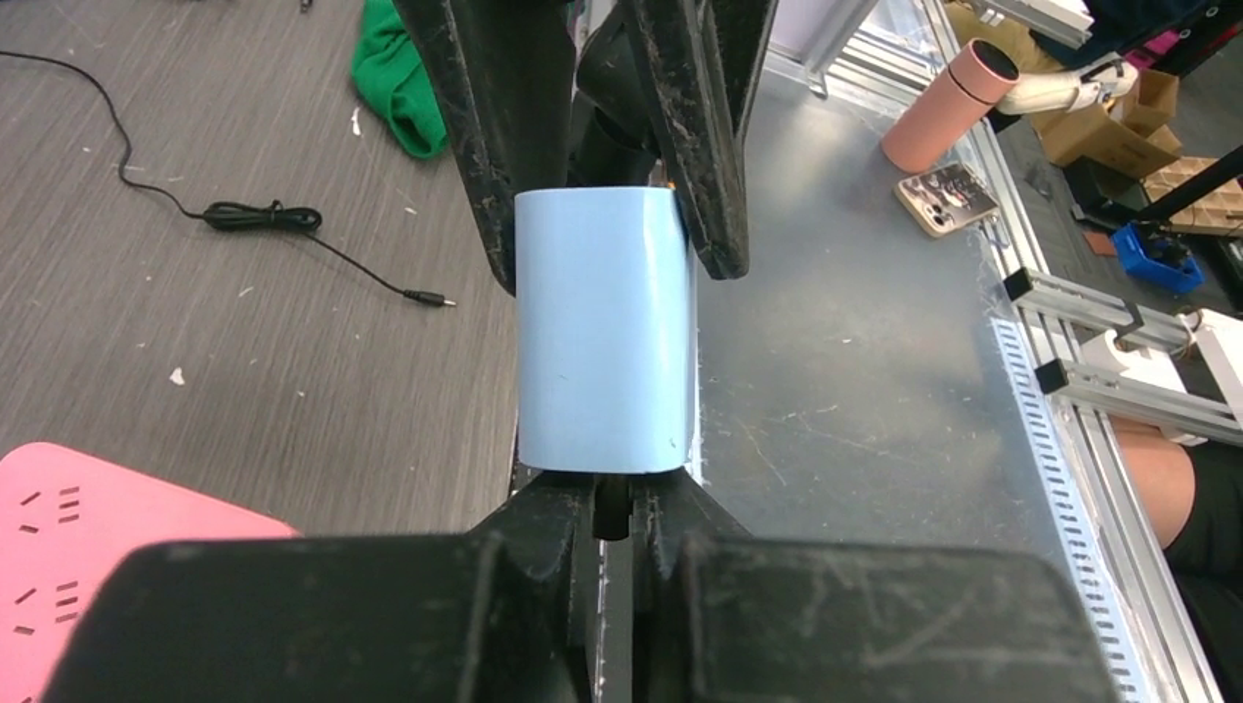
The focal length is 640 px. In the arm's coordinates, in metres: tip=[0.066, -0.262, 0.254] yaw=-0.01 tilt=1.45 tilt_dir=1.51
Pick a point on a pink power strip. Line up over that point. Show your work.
Pink power strip: at (88, 511)
Where the gripper would land: (610, 431)
Offset right in the image ~ -0.174 m
Offset up in the image ~ 0.024 m (measured in the arm's xy plane; from this camera angle, the point appears below the landing spot)
Image right, in the arm's axes = (cos(yaw), sin(yaw)) = (cos(-0.01), sin(-0.01)) = (1.000, -0.010)
Image up, in the arm's axes = (-sin(yaw), cos(yaw)) = (0.010, 1.000)
Move = offset right * image right + offset up * image up = -0.174 * (1.000, -0.010) + 0.024 * (0.010, 1.000) = (-0.174, 0.026) m
New position = tip + move = (0.066, -0.262) + (-0.174, 0.026) = (-0.108, -0.236) m
Distance to move = sqrt((-0.174)**2 + 0.026**2) = 0.176 m
Lined up to begin with (within 0.02 m)? 0.176 >= 0.02, so no
